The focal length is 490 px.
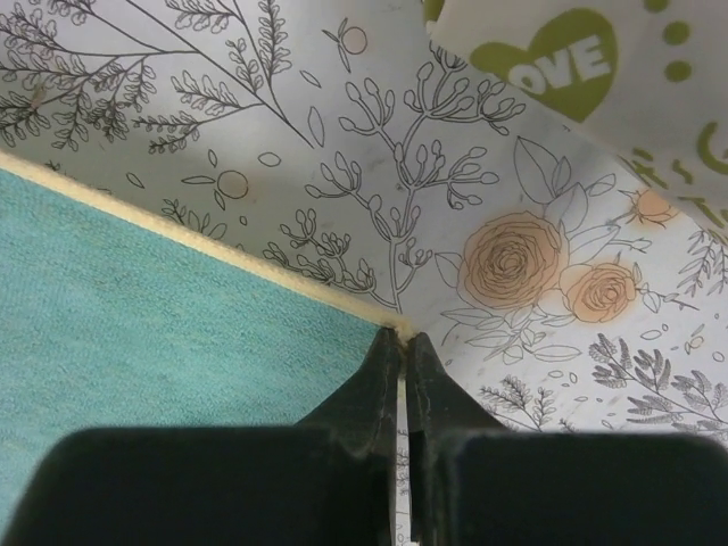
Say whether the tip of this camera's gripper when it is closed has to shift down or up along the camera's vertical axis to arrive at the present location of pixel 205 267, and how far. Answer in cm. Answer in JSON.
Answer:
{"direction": "up", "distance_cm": 2.1}

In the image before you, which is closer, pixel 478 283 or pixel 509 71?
pixel 509 71

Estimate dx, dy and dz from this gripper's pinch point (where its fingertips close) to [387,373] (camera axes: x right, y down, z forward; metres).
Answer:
(-0.007, 0.002, -0.045)

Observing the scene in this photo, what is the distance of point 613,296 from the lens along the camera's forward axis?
0.599ft

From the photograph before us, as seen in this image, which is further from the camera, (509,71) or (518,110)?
(518,110)

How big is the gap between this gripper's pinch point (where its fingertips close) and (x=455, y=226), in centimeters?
4.2

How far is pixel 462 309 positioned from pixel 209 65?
11.3cm

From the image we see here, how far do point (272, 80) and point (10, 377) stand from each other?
13.7cm

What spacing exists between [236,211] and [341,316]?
0.047m

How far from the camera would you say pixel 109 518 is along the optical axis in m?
0.031

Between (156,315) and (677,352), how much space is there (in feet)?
0.672

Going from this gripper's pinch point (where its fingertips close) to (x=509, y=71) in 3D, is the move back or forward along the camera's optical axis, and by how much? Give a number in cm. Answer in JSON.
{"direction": "back", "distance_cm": 5.1}

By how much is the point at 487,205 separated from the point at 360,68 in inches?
2.31

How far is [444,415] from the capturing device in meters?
0.081

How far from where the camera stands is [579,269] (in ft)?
0.577

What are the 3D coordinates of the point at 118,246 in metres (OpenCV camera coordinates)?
(-0.073, -0.008, 0.154)

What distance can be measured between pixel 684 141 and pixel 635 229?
80 mm

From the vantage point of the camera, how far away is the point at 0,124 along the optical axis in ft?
0.464

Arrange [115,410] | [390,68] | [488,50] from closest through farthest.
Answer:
[488,50], [390,68], [115,410]

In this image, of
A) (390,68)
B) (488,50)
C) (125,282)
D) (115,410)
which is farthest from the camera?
(115,410)

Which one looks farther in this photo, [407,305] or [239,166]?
[407,305]

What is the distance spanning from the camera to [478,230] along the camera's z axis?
16.6 cm

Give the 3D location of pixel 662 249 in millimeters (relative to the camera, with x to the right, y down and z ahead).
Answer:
(111, -9, 174)

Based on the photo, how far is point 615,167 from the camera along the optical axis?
0.517 feet

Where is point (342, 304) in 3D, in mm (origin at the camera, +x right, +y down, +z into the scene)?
(-6, 10, 159)

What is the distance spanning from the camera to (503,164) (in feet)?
0.507

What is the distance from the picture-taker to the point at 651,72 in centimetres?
8.9
